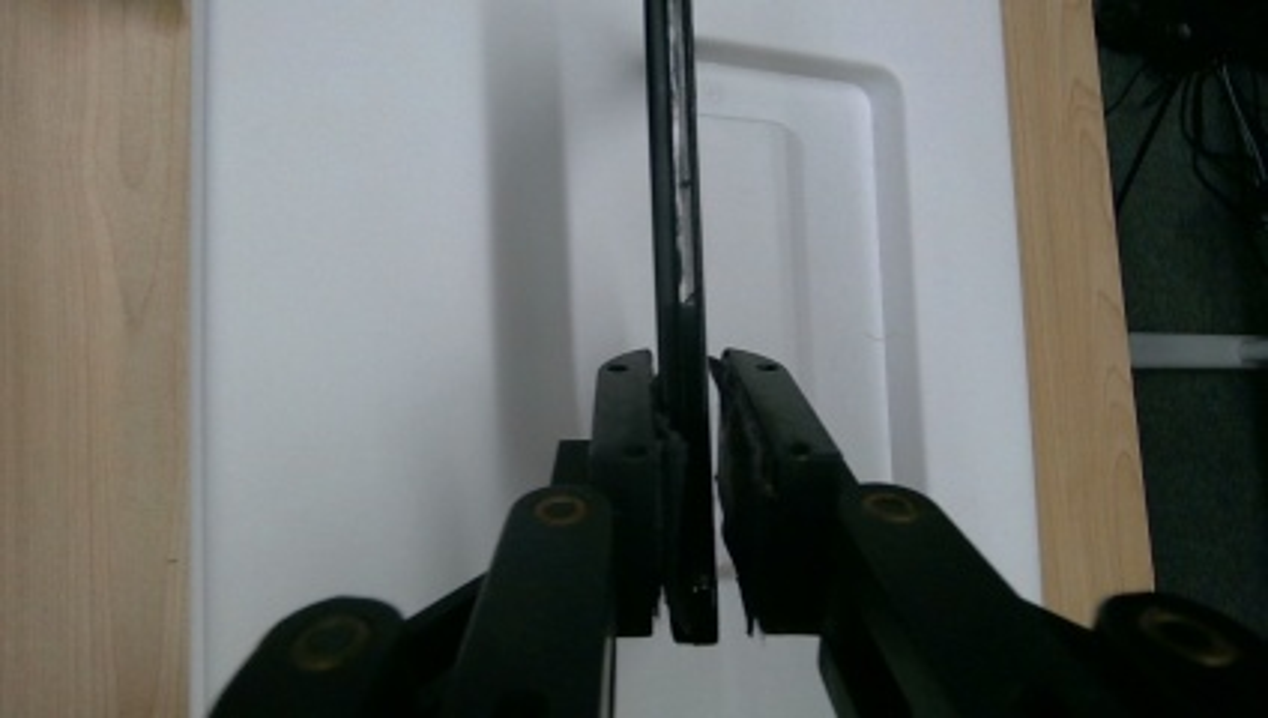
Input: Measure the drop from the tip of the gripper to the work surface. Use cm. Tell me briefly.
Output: I'd estimate 15.8 centimeters.
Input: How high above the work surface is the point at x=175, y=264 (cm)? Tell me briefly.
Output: It's 0.0 centimeters up.
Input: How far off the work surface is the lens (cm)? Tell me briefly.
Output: The camera is at 26.3 centimeters.
